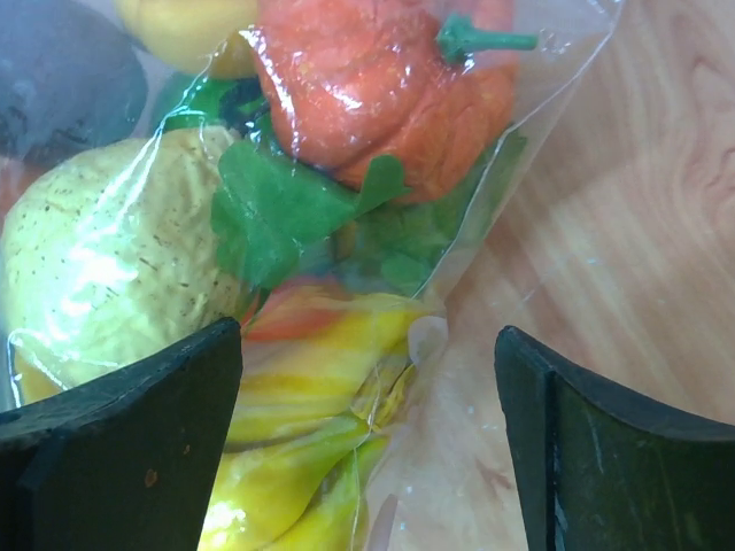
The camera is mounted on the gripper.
Point x=556, y=456 is at a depth of 3.6 inches.
Seen from the camera, of point x=703, y=191 and point x=98, y=150 the further one is point x=703, y=191.
The z-distance from the camera to point x=673, y=341 is 8.5 inches.
